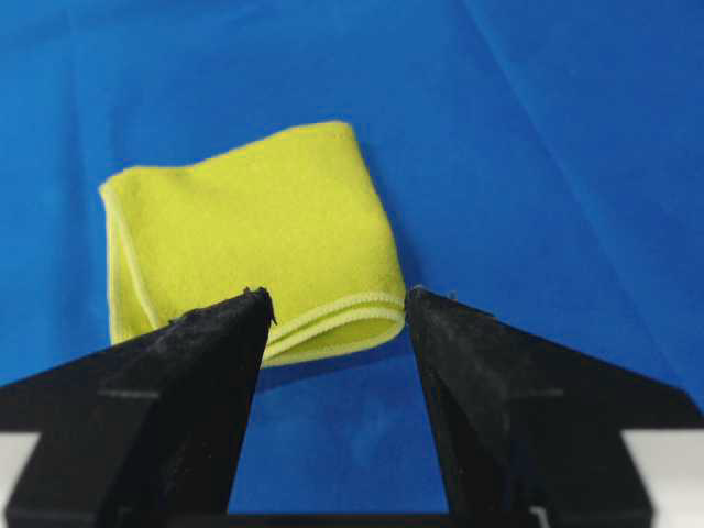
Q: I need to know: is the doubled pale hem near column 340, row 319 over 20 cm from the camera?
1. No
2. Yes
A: 2.
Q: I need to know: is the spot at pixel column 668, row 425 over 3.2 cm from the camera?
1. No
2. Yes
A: 2.
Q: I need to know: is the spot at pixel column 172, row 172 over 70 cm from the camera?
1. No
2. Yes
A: 1.
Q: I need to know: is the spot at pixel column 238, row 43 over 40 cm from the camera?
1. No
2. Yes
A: 2.
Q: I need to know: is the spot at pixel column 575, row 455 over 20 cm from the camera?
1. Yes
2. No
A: 2.
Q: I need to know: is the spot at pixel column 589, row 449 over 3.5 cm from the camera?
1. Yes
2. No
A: 1.
